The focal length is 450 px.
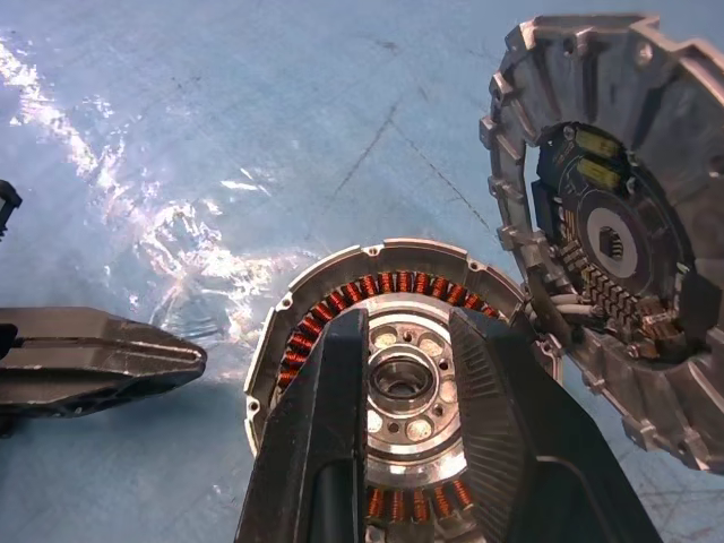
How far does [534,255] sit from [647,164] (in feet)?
0.163

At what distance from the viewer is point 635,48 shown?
0.067 meters

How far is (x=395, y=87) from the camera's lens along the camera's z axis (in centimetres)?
24.6

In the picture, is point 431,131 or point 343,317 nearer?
point 343,317

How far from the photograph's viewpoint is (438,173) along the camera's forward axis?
21.6 centimetres

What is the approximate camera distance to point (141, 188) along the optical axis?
217 mm

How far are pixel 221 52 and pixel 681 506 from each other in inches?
11.95

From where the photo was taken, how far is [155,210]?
0.691ft

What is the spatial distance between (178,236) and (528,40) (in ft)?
0.548

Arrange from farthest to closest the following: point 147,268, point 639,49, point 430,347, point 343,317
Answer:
point 147,268 > point 430,347 > point 343,317 > point 639,49

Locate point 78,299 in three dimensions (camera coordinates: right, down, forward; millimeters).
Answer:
(-120, 11, 191)

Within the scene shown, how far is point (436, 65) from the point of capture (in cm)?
25.1

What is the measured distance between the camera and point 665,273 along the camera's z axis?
7.9 centimetres

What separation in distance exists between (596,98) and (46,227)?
23.1cm

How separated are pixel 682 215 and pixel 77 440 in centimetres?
19.4

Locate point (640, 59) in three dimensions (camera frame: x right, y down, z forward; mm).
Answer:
(43, -32, 67)

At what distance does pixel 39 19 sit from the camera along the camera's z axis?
28.6cm

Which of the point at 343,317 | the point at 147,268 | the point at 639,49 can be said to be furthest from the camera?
the point at 147,268

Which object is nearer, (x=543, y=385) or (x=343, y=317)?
(x=543, y=385)

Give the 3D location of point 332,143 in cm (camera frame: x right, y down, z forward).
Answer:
(-1.3, -6.7, 23.0)

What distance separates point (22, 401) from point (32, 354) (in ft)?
0.044

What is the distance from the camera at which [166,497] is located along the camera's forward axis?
15.5cm

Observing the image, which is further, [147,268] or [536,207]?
[147,268]
